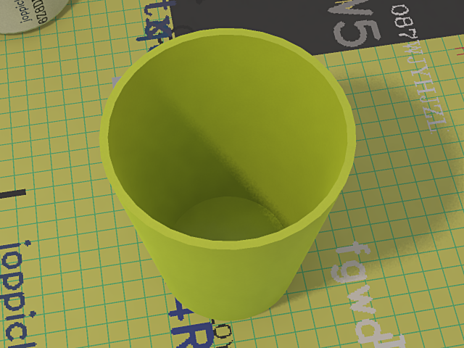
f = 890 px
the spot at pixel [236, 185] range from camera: 408 mm
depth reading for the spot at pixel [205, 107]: 360 mm
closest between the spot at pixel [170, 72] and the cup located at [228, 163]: the spot at pixel [170, 72]
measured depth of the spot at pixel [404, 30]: 466 mm
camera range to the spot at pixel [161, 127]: 354 mm
